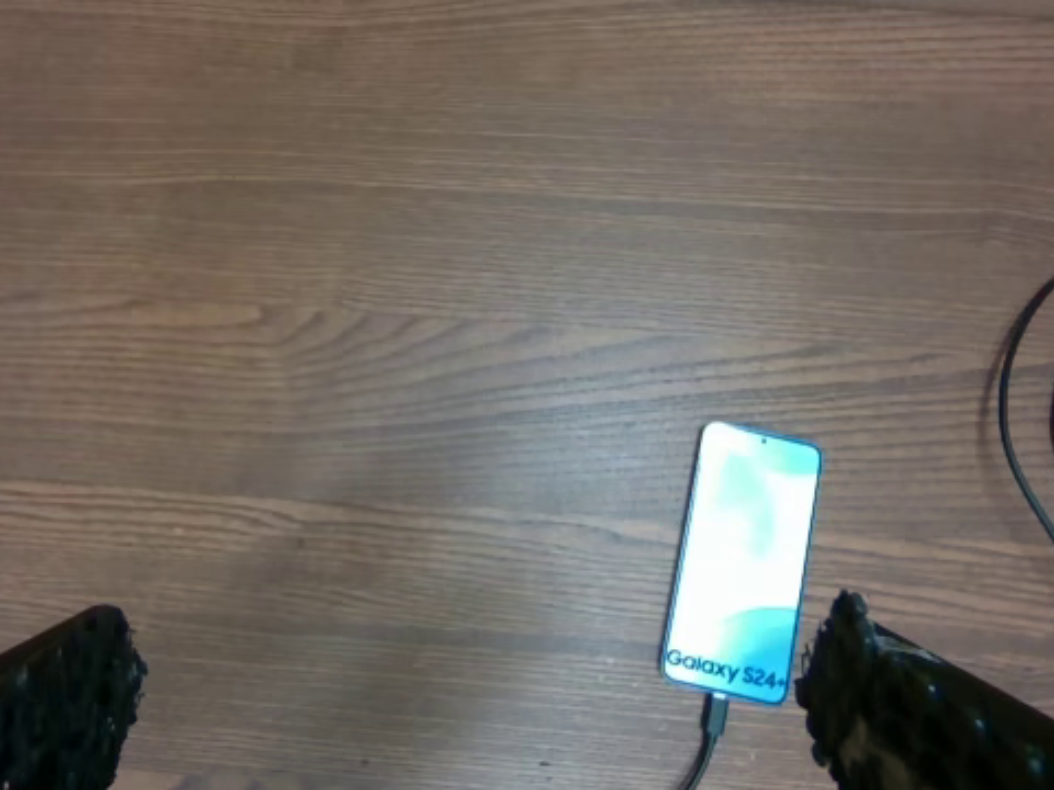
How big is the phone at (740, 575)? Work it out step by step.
True size ≈ 15.7 cm
Opposite edges: (721, 693), (764, 433)
Size in pixels = √((764 − 721)² + (693 − 433)²) = 264 px
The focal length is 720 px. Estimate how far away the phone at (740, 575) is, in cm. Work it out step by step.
Distance = focal length × true size ÷ size in pixels = 720 × 15.7 ÷ 264 = 42.8 cm
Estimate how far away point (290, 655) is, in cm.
42.5
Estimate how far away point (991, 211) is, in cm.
48.4
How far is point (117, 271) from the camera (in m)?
0.468
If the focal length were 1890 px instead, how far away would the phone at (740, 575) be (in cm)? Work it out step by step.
Distance = focal length × true size ÷ size in pixels = 1890 × 15.7 ÷ 264 = 112.4 cm
